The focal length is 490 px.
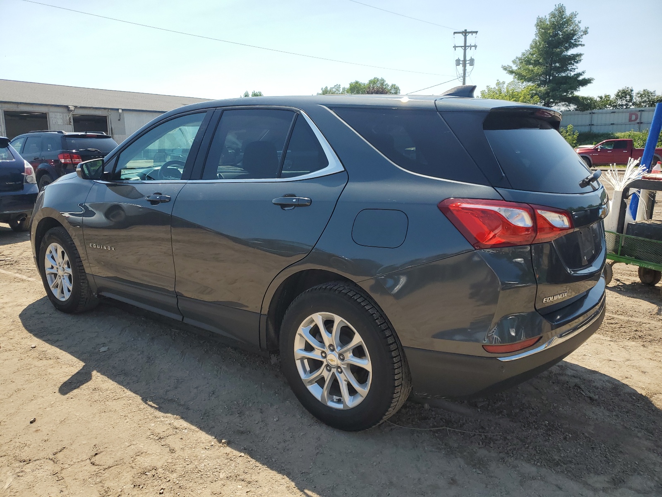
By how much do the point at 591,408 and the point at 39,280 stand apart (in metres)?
5.65

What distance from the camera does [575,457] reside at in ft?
8.23

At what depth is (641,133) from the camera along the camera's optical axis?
35531 millimetres

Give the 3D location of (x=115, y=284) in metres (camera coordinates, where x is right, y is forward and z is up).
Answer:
(-1.73, 3.95, -0.29)

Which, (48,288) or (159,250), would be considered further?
(48,288)

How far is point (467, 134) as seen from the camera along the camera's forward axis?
2.36m

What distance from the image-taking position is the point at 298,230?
2.68 metres

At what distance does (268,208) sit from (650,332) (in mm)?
3421

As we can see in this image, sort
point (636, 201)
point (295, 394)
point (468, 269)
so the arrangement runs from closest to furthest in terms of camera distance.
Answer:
point (468, 269) < point (295, 394) < point (636, 201)

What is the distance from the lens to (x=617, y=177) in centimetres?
525

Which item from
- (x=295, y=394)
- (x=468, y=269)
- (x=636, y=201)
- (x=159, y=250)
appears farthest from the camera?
(x=636, y=201)

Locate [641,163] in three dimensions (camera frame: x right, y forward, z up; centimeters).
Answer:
(393, 626, 108)

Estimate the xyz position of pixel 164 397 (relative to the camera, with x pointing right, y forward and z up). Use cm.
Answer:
(-105, 311, -94)

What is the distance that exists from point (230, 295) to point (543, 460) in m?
1.96

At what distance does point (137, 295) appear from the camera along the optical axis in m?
3.78

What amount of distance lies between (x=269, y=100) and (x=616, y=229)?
4.04m

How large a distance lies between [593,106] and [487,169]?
64.2 meters

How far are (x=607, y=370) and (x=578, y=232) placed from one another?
1569mm

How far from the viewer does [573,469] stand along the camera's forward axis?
2.41 metres

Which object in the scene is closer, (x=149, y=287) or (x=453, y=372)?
(x=453, y=372)

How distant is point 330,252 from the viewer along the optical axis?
2529 millimetres

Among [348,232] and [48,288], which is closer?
[348,232]

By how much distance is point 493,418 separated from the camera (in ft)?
9.41
